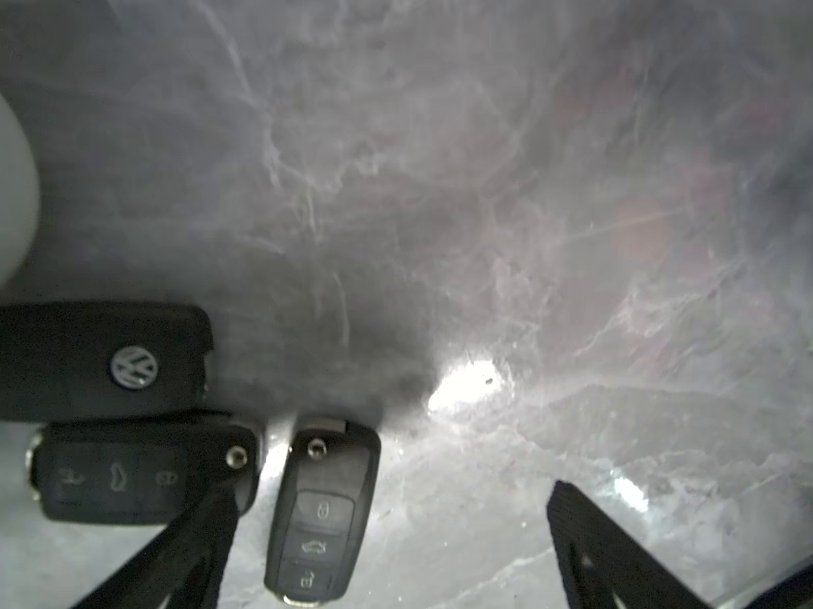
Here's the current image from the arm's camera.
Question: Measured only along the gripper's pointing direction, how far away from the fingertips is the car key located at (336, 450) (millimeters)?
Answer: The remaining forward travel before the fingers are even with the car key located at (336, 450) is 23 mm.

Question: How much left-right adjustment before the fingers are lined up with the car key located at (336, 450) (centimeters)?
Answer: The lateral shift required before the jaws line up with the car key located at (336, 450) is 2.3 cm to the left.

